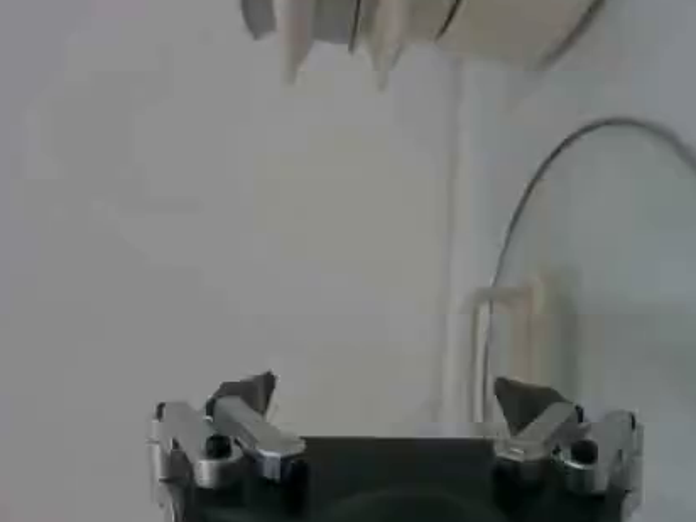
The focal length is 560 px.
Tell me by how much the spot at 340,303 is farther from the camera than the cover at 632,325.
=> 34.7 centimetres
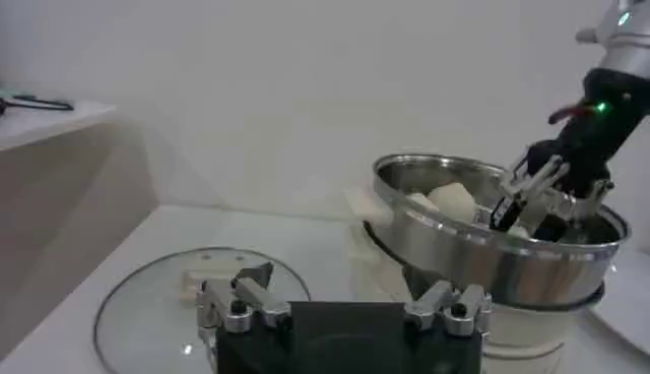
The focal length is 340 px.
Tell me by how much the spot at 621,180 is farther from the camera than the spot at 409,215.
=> 41.1 centimetres
